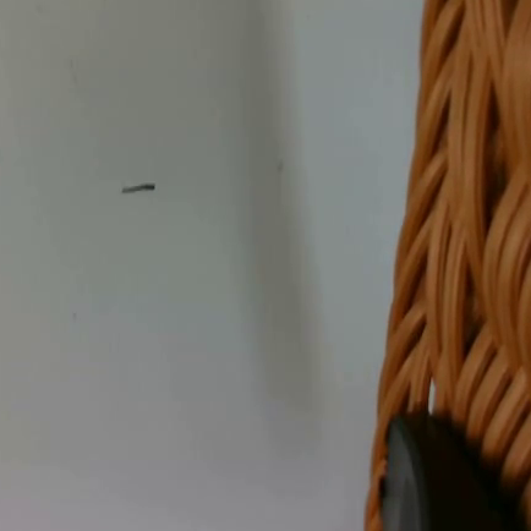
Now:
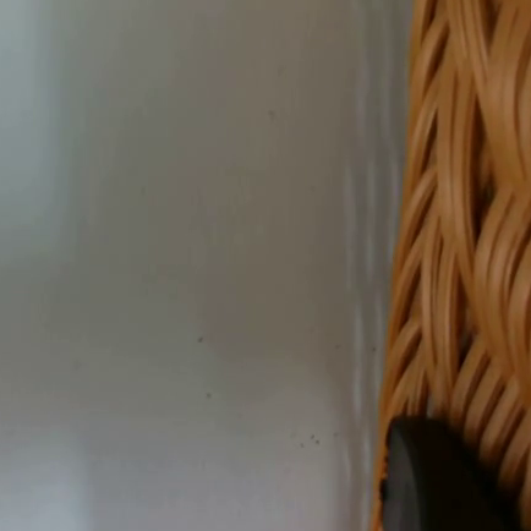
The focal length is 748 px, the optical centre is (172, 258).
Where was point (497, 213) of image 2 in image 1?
moved
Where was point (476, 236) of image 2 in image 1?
moved
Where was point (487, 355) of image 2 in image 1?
moved
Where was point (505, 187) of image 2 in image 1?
moved
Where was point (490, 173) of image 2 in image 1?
moved
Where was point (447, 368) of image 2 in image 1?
moved
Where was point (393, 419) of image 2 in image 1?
on the gripper
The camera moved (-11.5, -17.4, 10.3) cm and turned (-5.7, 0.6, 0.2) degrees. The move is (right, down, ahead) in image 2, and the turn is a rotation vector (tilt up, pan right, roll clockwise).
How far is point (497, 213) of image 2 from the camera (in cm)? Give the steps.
Same point in image 1: it moved, so can't triangulate
Depth ≈ 10.1 cm
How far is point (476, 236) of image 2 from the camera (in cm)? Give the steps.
Same point in image 1: it moved, so can't triangulate
Depth ≈ 10.5 cm
